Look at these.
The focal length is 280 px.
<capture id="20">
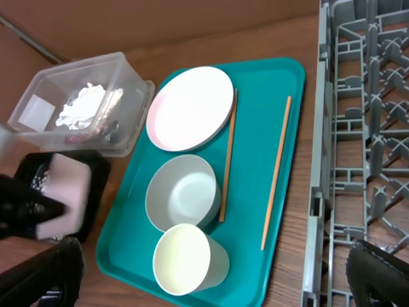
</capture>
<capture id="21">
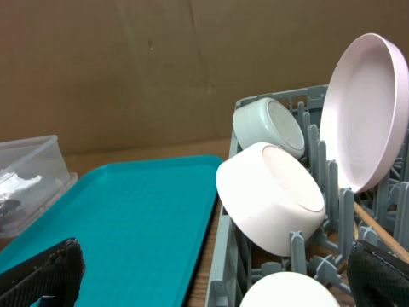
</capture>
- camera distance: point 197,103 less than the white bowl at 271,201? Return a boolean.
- False
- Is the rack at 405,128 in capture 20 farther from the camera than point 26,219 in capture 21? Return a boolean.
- False
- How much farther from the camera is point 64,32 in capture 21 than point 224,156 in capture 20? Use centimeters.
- 15.6 centimeters
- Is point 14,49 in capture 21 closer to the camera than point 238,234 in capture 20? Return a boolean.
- False
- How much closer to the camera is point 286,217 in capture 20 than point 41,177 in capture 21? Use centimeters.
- 15.6 centimeters
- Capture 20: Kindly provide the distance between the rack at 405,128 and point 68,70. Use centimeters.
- About 66.6 centimeters
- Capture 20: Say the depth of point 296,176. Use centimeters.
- About 38.6 centimeters
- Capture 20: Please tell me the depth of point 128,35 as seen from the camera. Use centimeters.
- About 72.3 centimeters
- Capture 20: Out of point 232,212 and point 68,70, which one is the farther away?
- Point 68,70
